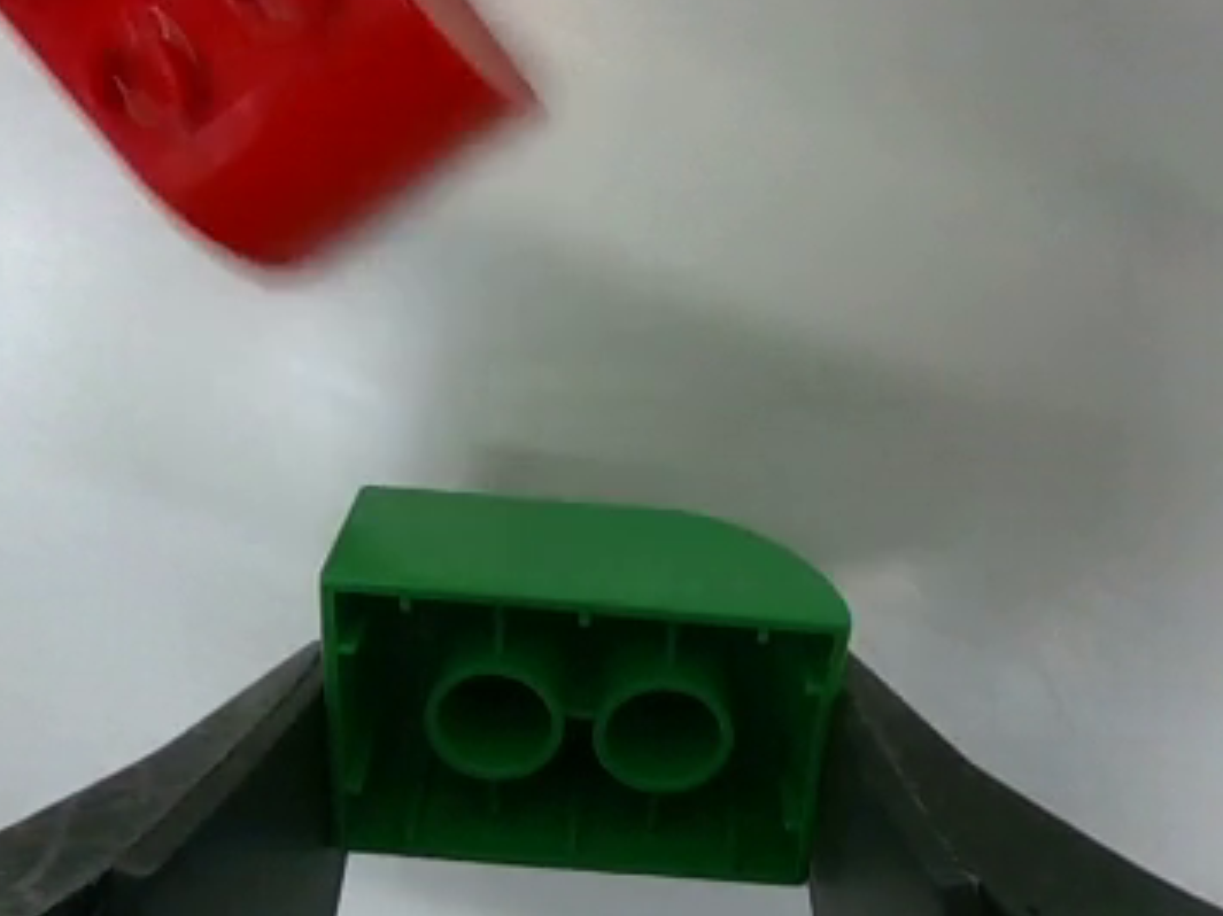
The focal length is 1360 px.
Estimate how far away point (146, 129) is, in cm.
11.9
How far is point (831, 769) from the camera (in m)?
0.126
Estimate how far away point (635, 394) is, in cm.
14.5
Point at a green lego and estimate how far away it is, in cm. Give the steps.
Location: (566, 687)
Endpoints: (325, 666), (830, 705)
Span in pixels = √((830 - 325)² + (705 - 666)²) = 507 px
Real span ≈ 4.7 cm
Depth = focal length × real span / span in pixels = 1360 × 4.7 / 507 = 12.6 cm
